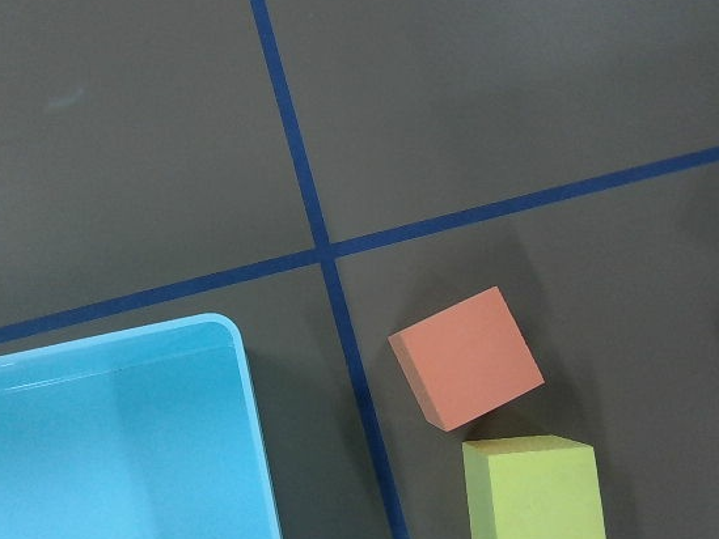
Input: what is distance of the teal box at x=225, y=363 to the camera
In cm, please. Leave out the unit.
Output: 38.4
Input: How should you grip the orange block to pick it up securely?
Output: I should line my gripper up with two opposite flat sides of the block and close on them gently.
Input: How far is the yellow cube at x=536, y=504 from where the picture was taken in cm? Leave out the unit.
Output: 33.1
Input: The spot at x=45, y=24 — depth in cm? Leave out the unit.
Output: 40.8
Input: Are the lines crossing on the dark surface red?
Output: No, the lines on the dark surface are blue, not red.
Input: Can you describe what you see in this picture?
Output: I see a dark grey surface with crossing lines, part of a light blue container, and two blocks, one orange and one yellow-green.
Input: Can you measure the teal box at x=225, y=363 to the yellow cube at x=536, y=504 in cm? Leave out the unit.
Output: 20.1
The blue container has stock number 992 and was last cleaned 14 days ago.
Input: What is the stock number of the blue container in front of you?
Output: The blue container's stock number is 992.
